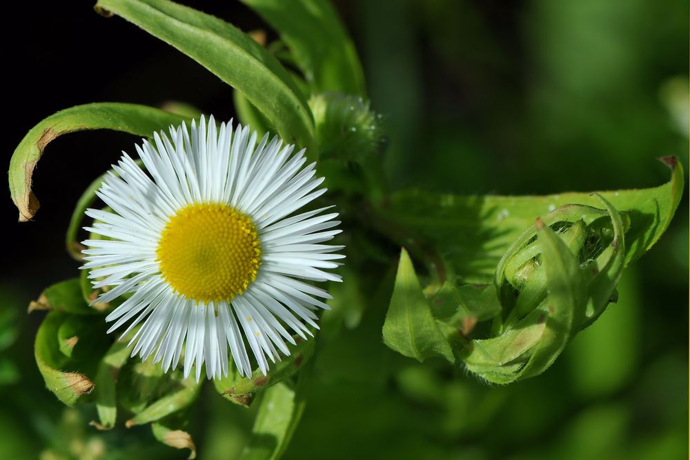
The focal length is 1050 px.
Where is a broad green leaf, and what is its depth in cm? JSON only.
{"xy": [504, 221], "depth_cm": 8.4}
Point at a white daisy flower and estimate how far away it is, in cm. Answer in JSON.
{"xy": [212, 249], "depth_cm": 7.2}
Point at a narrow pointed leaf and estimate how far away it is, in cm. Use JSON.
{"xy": [72, 124], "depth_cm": 7.2}
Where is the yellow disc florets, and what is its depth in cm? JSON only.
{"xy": [208, 252], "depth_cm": 7.2}
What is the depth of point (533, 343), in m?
0.07
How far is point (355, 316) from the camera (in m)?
0.09
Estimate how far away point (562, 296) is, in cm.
6.6
